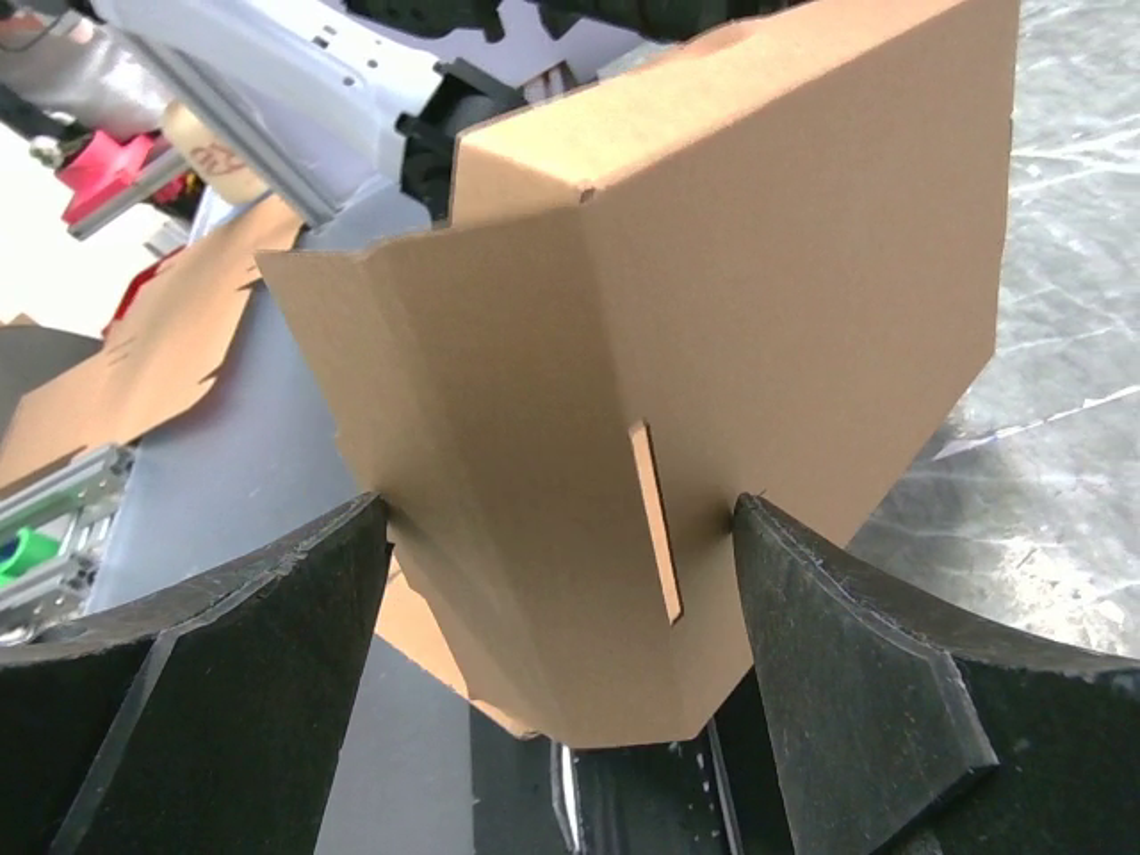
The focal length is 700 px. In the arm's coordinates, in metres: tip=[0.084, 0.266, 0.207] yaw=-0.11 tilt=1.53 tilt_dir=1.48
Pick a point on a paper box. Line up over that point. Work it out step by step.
Paper box: at (706, 284)
Going straight down, the gripper lands at: (558, 510)
Offset right in the picture ≈ 0.045 m
Offset up in the picture ≈ 0.024 m
Picture right, in the arm's axes = (cos(yaw), sin(yaw)) = (cos(-0.11), sin(-0.11)) = (0.994, -0.110)
Picture up, in the arm's axes = (-sin(yaw), cos(yaw)) = (0.110, 0.994)
Move = offset right × picture right + offset up × picture up = 0.045 × (0.994, -0.110) + 0.024 × (0.110, 0.994) = (0.047, 0.019) m
New position = tip + move = (0.084, 0.266) + (0.047, 0.019) = (0.131, 0.285) m
Length of the move = √(0.047² + 0.019²) = 0.051 m
Lined up to begin with (within 0.02 m)? 0.051 ≥ 0.02, so no
